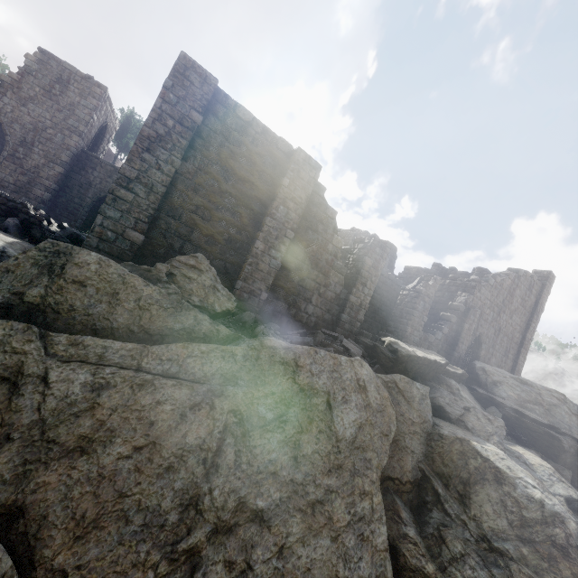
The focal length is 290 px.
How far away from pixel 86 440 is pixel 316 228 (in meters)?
10.2

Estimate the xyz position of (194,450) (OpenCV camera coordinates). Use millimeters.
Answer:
(-1846, 3153, 5652)

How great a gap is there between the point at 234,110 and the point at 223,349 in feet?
27.4

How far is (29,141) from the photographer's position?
19359 millimetres

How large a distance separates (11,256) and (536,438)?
21.3 m

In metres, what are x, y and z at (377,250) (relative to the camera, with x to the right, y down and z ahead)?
(4.32, -1.86, 14.02)

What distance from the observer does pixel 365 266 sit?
13750 millimetres

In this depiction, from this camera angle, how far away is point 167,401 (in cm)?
583

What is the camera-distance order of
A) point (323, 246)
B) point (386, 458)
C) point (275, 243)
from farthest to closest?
point (323, 246) > point (275, 243) > point (386, 458)

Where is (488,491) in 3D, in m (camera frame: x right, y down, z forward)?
(5.29, 5.39, 7.68)

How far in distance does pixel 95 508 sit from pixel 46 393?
210 cm

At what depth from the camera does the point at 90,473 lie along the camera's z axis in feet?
16.0

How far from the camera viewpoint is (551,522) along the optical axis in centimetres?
694

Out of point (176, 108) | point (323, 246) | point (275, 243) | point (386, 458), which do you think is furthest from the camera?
point (323, 246)

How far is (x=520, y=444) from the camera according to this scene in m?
13.8

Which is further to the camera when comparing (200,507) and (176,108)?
(176,108)

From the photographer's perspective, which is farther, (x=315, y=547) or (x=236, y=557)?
(x=315, y=547)

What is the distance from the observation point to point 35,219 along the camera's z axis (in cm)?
873

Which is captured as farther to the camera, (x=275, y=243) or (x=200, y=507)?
(x=275, y=243)

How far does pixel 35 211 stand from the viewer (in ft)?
31.4

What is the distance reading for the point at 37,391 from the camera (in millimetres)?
5062

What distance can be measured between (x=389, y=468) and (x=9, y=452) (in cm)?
840

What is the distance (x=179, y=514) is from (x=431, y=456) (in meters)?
7.19
